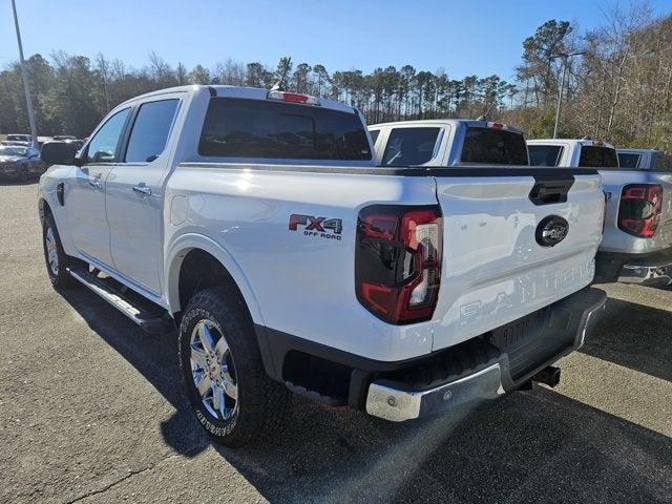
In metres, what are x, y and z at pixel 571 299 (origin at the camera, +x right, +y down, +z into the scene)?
(1.38, 0.28, 2.77)

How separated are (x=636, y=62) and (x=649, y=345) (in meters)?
21.5

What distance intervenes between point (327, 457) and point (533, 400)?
1.56 m

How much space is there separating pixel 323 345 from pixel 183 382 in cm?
162

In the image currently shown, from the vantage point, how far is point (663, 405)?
3.24 meters

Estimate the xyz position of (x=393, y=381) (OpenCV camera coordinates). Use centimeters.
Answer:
(23, 51, 186)

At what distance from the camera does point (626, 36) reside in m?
21.8

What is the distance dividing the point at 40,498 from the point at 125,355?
1.64 metres

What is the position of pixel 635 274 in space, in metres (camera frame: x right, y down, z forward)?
(2.60, 0.20, 4.10)

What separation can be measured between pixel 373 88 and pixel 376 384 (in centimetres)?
8191

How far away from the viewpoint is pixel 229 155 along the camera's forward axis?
11.1ft

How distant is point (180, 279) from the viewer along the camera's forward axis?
10.2 feet

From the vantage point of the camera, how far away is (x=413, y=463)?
8.50ft

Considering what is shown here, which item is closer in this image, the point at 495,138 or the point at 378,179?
the point at 378,179

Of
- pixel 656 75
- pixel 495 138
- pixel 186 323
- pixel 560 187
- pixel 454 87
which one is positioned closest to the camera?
pixel 560 187

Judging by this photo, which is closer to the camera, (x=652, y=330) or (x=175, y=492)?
(x=175, y=492)

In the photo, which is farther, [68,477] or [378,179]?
[68,477]

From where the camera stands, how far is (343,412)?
3111 mm

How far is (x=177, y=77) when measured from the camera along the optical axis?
66.6 meters

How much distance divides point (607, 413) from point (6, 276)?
683 centimetres

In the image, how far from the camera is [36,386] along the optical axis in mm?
3371

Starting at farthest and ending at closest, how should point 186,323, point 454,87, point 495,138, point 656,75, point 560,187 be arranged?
point 454,87, point 656,75, point 495,138, point 186,323, point 560,187

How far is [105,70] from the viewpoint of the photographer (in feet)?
205
